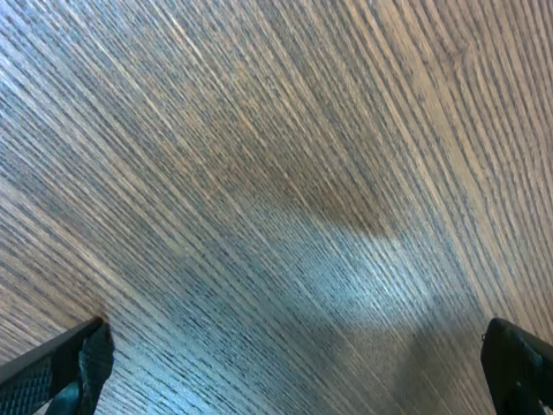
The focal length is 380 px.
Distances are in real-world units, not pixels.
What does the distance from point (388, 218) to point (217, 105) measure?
0.192 ft

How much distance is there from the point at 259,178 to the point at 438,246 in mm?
64

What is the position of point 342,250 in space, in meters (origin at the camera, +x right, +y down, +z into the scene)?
(0.020, 0.013, 0.110)

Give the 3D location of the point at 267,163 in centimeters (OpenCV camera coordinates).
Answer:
(-0.2, -1.1, 9.6)

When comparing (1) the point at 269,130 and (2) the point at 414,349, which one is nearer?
(1) the point at 269,130

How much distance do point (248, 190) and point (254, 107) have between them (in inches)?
0.82

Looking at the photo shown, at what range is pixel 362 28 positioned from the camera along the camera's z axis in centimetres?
9.0

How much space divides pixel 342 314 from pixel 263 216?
0.143ft

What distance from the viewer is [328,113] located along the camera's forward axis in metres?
0.095

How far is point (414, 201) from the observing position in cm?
11.0

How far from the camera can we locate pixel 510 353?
8.0 centimetres

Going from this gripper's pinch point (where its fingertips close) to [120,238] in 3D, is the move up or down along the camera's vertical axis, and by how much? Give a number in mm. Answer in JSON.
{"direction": "up", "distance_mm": 26}

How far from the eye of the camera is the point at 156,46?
0.268 ft

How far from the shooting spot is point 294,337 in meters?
0.116

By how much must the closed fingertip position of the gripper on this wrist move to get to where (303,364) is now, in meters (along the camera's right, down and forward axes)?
(0.004, 0.017, 0.026)

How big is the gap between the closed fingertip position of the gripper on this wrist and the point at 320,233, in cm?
3.0

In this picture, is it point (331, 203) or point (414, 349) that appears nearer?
point (331, 203)

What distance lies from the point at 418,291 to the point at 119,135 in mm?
100

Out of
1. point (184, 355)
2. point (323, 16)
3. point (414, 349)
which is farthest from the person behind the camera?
point (414, 349)

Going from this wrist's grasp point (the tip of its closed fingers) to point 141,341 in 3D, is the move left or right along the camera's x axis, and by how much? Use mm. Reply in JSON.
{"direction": "left", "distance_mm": 41}

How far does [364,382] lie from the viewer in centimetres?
13.0

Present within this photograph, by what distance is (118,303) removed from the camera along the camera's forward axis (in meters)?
0.099

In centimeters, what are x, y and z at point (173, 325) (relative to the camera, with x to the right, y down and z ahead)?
(-2.8, 3.3, 10.5)

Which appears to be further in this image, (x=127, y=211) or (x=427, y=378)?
(x=427, y=378)

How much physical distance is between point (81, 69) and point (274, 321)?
0.267 ft

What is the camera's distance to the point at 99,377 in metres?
0.095

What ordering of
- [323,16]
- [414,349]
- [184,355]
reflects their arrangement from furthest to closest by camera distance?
1. [414,349]
2. [184,355]
3. [323,16]
